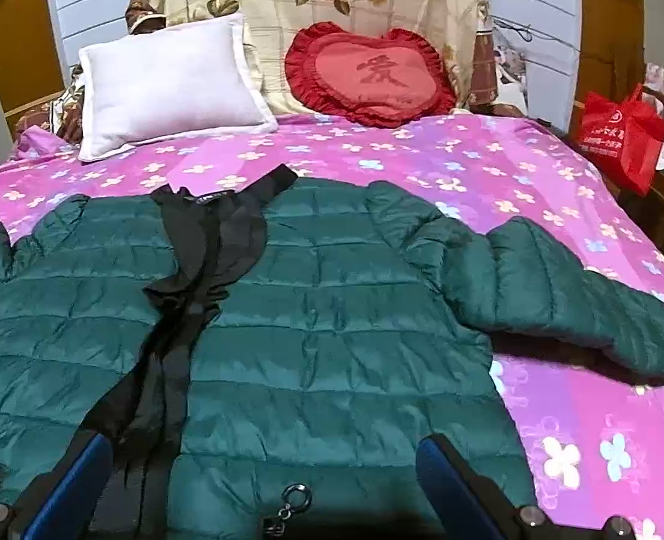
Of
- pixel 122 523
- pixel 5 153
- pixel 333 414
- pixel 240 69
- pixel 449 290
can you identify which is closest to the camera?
pixel 122 523

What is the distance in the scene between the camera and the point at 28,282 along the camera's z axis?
25.7 cm

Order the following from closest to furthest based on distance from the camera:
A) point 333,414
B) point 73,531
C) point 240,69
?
point 73,531
point 333,414
point 240,69

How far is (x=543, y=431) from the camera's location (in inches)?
8.28

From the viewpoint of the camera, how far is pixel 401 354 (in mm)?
226

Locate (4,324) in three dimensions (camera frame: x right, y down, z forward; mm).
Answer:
(-269, 34, 214)

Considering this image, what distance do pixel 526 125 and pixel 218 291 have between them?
986 millimetres

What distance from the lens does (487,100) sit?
0.879m

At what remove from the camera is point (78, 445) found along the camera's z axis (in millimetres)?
77

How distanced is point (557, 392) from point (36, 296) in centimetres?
43.8

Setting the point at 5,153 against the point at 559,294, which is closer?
the point at 559,294

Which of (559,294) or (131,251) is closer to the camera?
(559,294)

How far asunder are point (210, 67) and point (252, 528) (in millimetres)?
836

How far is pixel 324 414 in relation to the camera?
0.614ft

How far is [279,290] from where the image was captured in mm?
273

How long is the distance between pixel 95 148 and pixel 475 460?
2.594 feet

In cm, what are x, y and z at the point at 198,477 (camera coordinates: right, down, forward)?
(-6.1, 9.8, 14.7)

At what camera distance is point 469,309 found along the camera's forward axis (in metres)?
0.247

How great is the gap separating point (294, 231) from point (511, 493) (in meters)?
0.274

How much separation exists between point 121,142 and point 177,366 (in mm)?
633

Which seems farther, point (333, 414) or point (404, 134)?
point (404, 134)

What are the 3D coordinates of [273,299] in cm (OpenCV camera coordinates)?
(-4.2, 2.1, 26.2)

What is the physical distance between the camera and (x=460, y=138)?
74.2 cm
